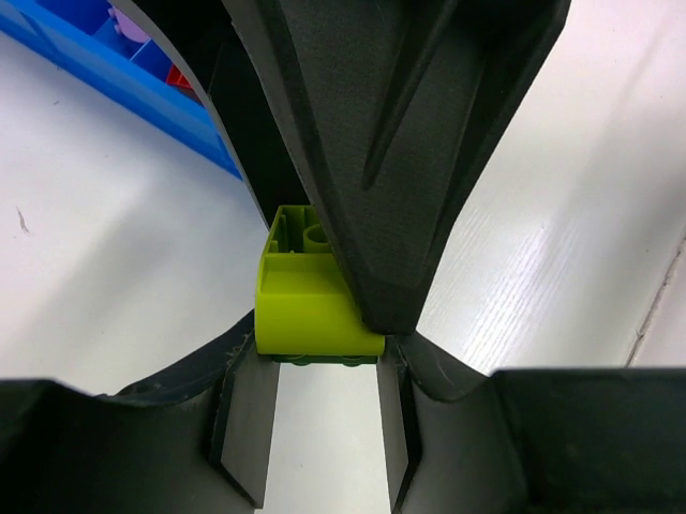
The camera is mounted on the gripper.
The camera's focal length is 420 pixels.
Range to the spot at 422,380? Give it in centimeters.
7.7
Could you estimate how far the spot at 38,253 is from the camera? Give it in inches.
12.6
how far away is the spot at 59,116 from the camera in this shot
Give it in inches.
13.6
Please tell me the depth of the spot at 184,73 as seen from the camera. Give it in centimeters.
12.9
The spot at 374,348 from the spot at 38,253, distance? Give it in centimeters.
32.9
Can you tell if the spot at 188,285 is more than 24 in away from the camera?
No
